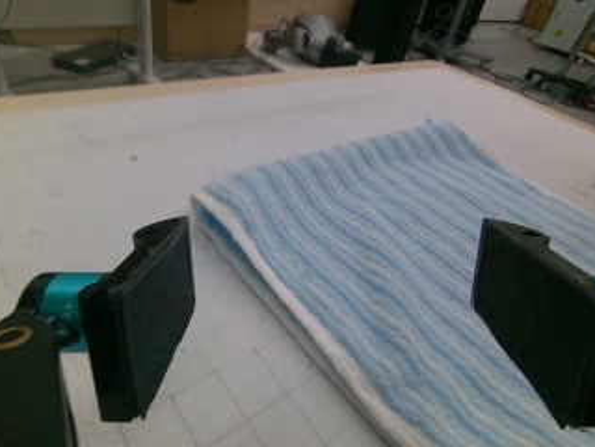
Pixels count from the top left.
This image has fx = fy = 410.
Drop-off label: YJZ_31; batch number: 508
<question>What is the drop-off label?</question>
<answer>The drop-off label is YJZ_31.</answer>
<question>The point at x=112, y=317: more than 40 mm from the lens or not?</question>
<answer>yes</answer>
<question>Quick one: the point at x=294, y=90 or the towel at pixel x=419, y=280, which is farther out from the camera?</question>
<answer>the point at x=294, y=90</answer>
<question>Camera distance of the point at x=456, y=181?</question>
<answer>around 331 mm</answer>
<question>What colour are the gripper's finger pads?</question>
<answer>Black.</answer>
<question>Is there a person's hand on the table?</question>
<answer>No, there isn't.</answer>
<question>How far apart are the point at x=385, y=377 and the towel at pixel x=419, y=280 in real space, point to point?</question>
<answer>around 68 mm</answer>
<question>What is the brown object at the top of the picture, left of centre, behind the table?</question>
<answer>A cardboard box.</answer>
